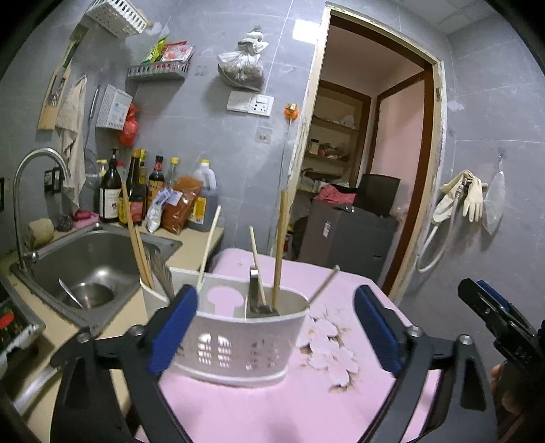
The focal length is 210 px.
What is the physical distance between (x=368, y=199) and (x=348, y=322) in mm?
1367

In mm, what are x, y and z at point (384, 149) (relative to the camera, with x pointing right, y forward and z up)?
(991, 1590, 727)

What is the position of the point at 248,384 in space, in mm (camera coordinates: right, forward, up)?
(-32, 209, -195)

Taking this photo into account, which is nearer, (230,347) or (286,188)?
(230,347)

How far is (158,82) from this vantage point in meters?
0.634

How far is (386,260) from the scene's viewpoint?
1.337 meters

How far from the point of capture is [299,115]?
0.729 metres

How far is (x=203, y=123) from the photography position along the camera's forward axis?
70.8 centimetres

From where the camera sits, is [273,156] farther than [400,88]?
No

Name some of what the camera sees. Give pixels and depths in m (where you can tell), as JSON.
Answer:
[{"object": "dark cabinet", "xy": [347, 239], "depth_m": 1.261}, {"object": "doorway", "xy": [367, 170]}, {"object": "steel sink", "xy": [85, 265]}, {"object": "tap", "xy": [17, 199]}, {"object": "metal utensil", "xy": [257, 300], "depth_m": 0.217}, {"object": "white perforated utensil holder", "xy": [238, 344], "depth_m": 0.188}]

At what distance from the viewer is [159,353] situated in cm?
6.1

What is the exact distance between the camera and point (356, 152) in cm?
194.1

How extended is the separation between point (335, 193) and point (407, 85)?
48.96 inches

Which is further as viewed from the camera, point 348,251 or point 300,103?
point 348,251

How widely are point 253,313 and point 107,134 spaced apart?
846mm

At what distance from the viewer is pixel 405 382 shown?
0.041m

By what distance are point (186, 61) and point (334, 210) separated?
3.780ft

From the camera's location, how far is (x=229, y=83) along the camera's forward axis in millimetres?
650
